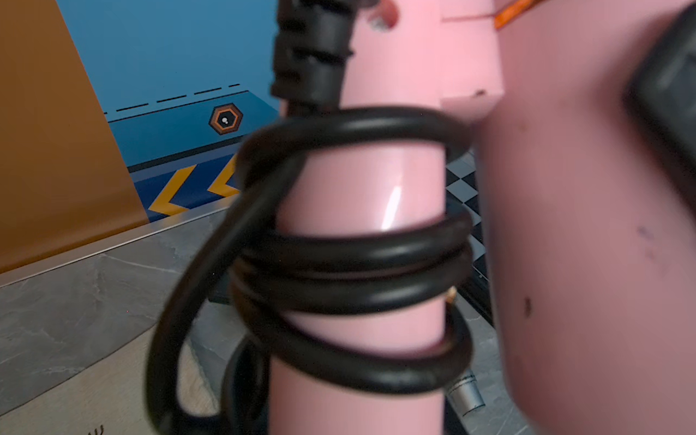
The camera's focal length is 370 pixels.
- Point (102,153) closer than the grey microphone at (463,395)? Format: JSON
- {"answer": false}
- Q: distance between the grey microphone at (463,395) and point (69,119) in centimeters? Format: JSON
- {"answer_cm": 50.2}
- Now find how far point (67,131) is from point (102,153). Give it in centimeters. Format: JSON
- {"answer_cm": 4.3}
